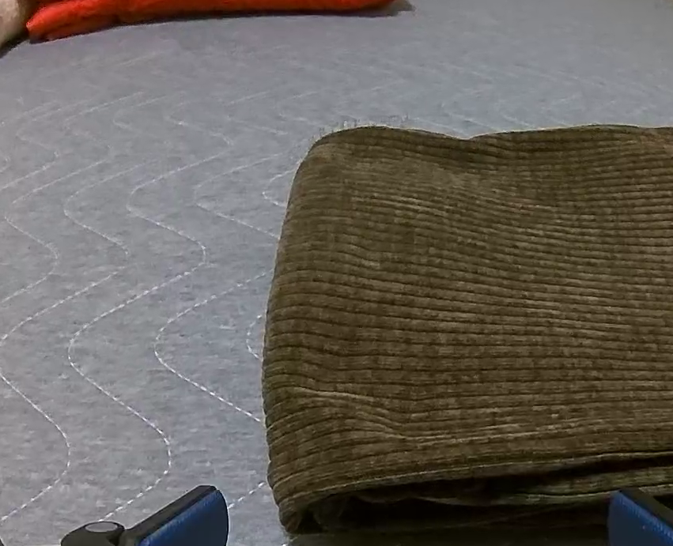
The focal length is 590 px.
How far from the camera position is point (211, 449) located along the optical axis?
0.877 feet

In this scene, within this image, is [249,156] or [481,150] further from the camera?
[249,156]

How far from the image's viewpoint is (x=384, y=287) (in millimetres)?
259

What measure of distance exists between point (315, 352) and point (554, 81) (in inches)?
21.97

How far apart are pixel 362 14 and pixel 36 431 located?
74.2cm

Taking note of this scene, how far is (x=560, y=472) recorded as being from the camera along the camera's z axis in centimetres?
19.7

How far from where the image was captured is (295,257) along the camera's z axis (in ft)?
0.886

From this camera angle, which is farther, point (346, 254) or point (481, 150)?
point (481, 150)

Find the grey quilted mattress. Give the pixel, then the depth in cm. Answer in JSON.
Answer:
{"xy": [43, 266], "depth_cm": 37.5}

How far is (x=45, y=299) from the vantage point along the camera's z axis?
0.349 m

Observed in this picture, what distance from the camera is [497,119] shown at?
21.72 inches

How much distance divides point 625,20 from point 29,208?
1.035m

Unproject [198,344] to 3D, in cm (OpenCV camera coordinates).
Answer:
(-7.7, 3.8, 32.1)

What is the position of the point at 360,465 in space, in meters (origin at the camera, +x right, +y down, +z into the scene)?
(0.007, 0.065, 0.195)

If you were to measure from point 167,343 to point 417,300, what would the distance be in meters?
0.148

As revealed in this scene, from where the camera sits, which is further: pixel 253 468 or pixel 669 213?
pixel 669 213

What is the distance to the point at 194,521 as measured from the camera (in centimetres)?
12.3

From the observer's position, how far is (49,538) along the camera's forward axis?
22.7 cm
